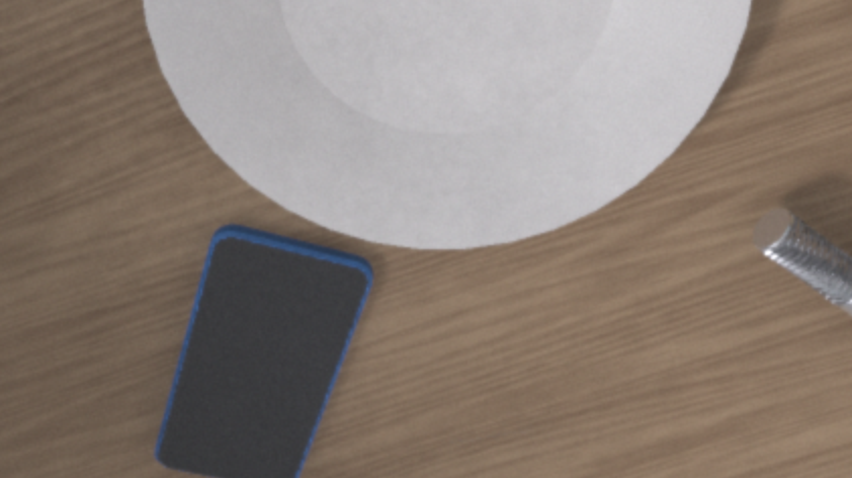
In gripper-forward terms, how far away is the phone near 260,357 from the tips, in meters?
Approx. 0.268 meters.

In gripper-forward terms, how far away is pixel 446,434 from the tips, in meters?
Approx. 0.275 meters.

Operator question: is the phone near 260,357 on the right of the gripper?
No.

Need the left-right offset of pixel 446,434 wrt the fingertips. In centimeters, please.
Right 1.6 centimeters.

